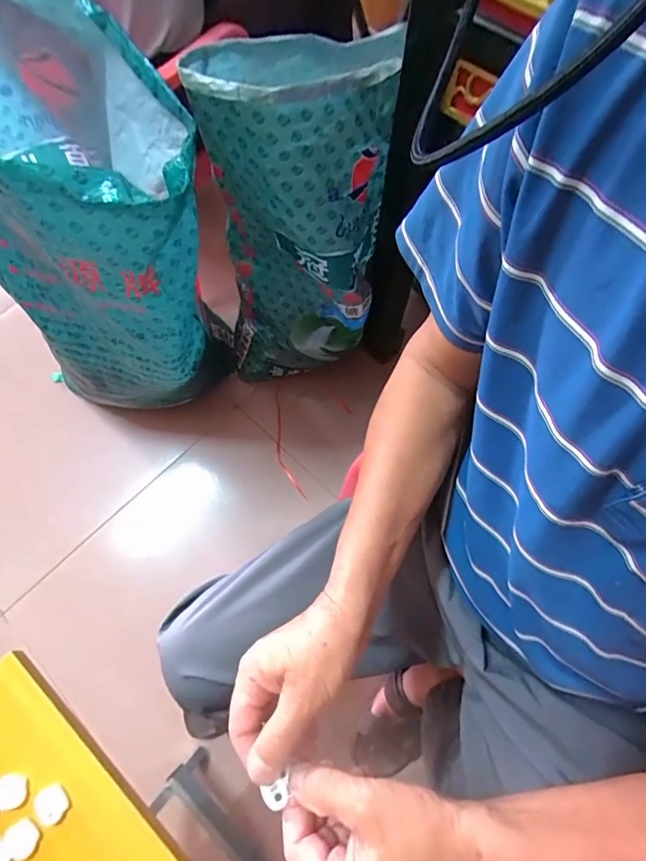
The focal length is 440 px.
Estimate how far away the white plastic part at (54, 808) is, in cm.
32.2
